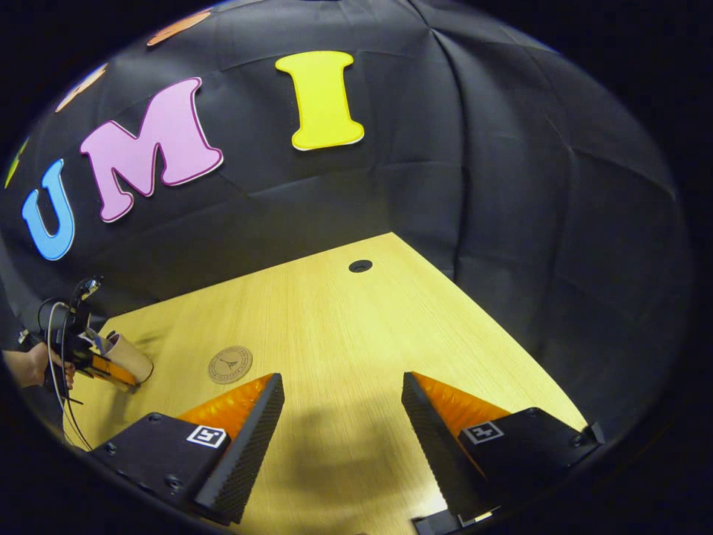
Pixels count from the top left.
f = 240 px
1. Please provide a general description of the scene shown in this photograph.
A wide-angle view shows a light wooden tabletop enclosed by dark fabric, with large colourful letters mounted on the backdrop. Two gripper fingers extend into the foreground, each bearing a square black-and-white marker. At the left, a hand holds another device beside a cylindrical object, and a round coaster-like disc lies on the table.
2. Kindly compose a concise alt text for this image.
Fisheye view from a gripper over a wooden table, with decorative letters on the dark cloth behind it and a hand-held device at the left.
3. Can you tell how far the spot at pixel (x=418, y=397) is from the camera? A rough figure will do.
11 centimetres
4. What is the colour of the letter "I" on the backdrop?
The letter "I" is yellow.
